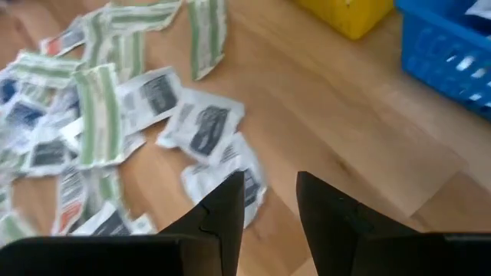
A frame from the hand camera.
### Which way should I jog the tool to line it up with the blue bin @ (446, 41), left or right?
right

### State the gripper-frame displacement from the fingertips to the yellow bin @ (351, 15). In centimeters, please.
right 4.9, up 7.2, forward 6.7

### How far do the fingertips need to slide left or right to match up with the white packet @ (200, 129) (centimeters)?
left 4.6

### What's the distance from the claw tips to the green-and-white strip @ (96, 80) (centimeters)? Digits only.
17.7

### If the hand keeps moving straight where it points, how far until the fingertips are level with the white packet @ (200, 129) (centimeters)? Digits only.
7.0

